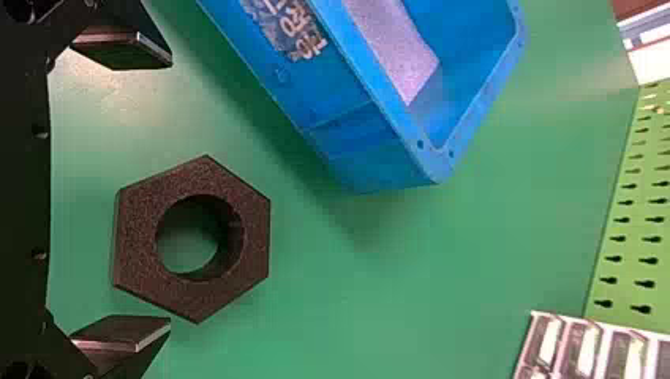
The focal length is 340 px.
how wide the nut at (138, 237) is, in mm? It measures about 84 millimetres.
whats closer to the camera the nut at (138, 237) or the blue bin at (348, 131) the nut
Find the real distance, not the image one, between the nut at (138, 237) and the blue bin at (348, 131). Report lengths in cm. Roughly 15.3 centimetres.
